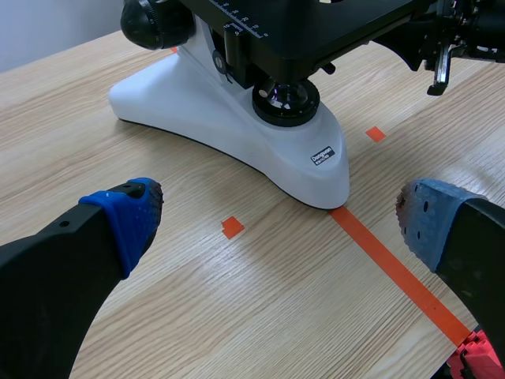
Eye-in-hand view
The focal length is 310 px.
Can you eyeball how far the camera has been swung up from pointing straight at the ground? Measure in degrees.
32 deg.

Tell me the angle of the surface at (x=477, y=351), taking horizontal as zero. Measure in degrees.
73 deg.

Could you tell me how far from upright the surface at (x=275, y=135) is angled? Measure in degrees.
59 deg.

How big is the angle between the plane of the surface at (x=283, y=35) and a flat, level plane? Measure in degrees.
3 deg.

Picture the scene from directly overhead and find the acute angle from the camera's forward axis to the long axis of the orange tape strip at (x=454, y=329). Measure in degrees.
37 deg.

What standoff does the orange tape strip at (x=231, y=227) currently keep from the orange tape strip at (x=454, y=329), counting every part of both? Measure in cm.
9.2 centimetres.

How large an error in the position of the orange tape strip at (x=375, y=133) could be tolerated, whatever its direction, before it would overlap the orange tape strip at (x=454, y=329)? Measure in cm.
10.9 centimetres.

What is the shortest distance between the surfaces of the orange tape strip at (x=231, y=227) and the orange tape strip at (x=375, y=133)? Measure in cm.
19.7 centimetres.

